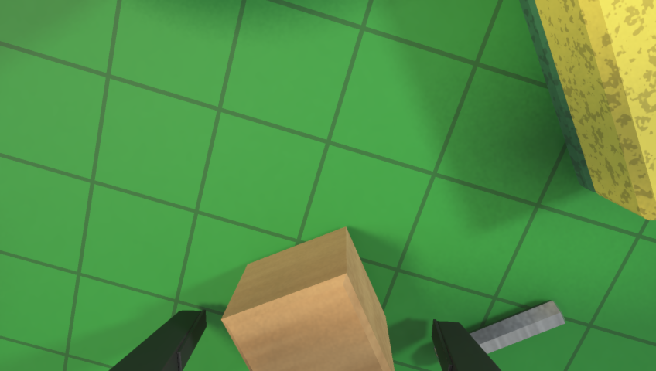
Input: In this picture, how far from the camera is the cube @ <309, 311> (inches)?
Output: The camera is 3.3 inches from the cube @ <309, 311>.
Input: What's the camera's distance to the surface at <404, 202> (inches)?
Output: About 4.2 inches.
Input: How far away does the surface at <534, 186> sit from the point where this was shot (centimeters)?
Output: I'd say 10.3 centimeters.
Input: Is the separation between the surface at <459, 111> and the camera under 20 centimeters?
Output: Yes
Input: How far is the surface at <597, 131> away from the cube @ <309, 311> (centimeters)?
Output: About 6.6 centimeters, straight-line.
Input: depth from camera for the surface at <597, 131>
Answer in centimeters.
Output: Estimated at 8.3 centimeters.
